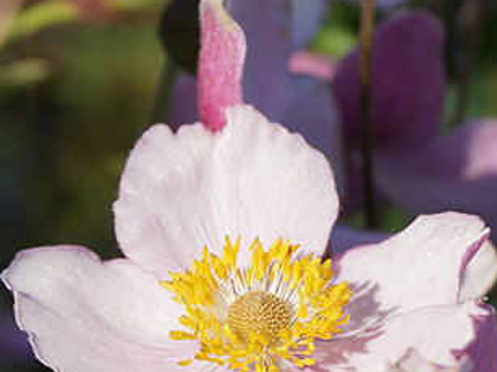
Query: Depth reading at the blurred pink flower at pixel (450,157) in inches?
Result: 9.1 inches
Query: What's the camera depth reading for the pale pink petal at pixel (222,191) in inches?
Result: 7.4 inches
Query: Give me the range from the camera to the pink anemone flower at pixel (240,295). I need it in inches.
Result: 7.5 inches
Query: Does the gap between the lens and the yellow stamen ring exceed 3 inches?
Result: Yes
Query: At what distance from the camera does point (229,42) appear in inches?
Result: 7.0 inches
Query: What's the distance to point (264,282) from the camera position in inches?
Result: 7.5 inches
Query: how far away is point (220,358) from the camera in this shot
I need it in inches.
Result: 7.4 inches
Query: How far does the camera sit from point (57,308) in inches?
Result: 7.0 inches
